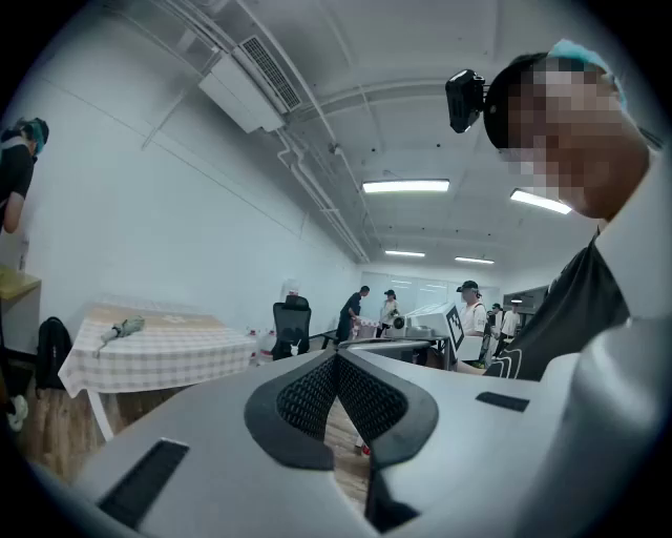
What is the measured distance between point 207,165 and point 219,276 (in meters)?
1.276

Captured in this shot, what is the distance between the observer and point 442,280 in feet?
15.232

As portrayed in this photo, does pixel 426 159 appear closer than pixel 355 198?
Yes

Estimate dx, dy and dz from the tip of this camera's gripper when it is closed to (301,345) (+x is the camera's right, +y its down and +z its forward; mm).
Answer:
(-391, 805, 1566)

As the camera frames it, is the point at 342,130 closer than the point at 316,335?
Yes

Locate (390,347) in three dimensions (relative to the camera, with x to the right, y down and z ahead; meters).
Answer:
(0.057, 0.081, 0.151)

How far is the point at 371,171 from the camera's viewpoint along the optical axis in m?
2.733

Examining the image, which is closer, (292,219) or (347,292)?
(292,219)

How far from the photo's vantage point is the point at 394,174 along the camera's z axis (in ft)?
8.798

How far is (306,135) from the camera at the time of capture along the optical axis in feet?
6.044

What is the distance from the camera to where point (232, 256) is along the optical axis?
1750 mm

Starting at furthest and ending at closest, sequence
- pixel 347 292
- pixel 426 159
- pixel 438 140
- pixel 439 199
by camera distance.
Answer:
pixel 347 292, pixel 439 199, pixel 426 159, pixel 438 140

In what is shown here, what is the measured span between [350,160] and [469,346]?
323.1cm

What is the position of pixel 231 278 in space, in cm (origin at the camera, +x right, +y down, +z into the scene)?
(-128.9, 11.7, 175.6)

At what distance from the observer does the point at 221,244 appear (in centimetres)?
159.7

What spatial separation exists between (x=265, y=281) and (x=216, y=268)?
770 mm

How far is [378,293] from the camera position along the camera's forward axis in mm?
5162

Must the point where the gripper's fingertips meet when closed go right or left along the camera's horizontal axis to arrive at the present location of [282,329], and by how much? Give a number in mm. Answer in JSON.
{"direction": "left", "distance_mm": 575}

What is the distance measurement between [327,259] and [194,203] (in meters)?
2.990

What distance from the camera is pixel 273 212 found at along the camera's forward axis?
7.458ft

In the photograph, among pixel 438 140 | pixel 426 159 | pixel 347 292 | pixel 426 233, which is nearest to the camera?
pixel 438 140

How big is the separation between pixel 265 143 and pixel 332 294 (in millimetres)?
3683

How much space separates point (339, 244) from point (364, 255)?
96.1cm

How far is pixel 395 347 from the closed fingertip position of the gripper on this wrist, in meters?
0.075

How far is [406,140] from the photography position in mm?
1890

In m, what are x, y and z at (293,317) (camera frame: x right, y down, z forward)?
(-0.478, 0.549, 1.724)

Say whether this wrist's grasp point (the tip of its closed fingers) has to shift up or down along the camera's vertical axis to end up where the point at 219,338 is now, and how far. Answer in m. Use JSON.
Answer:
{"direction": "down", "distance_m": 0.379}
